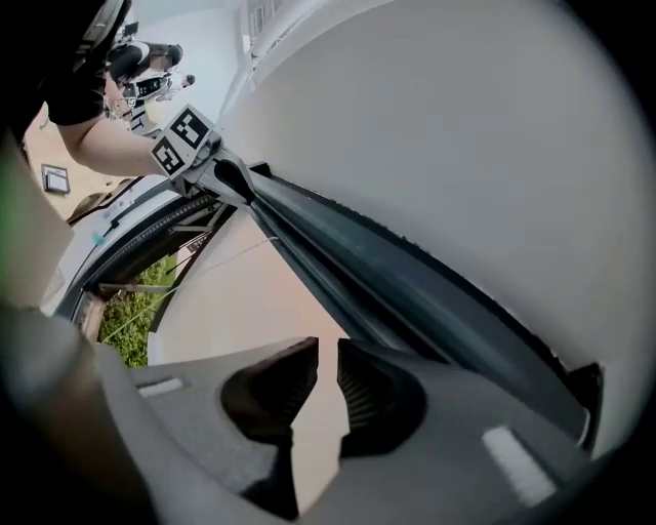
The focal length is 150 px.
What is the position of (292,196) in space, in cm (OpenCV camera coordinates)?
(-6.0, -10.9, 24.3)

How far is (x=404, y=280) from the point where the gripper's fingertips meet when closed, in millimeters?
79

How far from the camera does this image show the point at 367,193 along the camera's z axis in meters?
0.229

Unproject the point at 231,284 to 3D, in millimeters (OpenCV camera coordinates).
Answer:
(-261, 61, 372)

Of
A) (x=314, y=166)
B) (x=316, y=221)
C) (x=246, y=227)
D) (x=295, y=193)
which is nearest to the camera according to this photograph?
(x=316, y=221)

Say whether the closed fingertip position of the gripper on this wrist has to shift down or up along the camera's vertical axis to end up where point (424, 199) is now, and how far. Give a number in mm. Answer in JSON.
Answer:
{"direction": "up", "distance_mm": 127}

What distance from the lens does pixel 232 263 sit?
413mm

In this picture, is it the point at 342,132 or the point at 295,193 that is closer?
the point at 342,132

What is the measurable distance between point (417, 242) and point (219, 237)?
595 mm

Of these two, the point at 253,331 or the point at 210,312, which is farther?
the point at 210,312

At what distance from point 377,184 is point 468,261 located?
0.520ft

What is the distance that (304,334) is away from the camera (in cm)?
24.6

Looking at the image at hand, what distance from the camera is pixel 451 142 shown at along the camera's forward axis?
102 mm

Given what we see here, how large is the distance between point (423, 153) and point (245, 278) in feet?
1.376

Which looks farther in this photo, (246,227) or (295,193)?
(246,227)

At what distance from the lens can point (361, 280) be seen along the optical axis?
137mm

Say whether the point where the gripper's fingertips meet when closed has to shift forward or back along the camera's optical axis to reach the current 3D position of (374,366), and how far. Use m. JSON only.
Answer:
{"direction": "back", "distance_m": 0.043}

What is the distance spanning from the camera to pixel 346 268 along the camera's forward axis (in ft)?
0.484

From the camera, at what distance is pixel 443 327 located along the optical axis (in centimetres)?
9.3

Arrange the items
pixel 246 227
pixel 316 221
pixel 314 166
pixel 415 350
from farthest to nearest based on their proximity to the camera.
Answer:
1. pixel 246 227
2. pixel 314 166
3. pixel 316 221
4. pixel 415 350

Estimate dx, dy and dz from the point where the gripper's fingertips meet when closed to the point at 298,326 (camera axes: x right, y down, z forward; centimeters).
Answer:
(-4.6, 6.1, 15.1)

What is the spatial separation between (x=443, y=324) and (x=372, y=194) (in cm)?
19.8

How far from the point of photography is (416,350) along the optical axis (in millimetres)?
116

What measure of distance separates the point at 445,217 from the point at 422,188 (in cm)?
4.3

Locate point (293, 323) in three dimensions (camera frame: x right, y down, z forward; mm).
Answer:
(-63, 111, 263)

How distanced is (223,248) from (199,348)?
0.319 meters

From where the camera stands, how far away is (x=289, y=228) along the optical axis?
0.718 ft
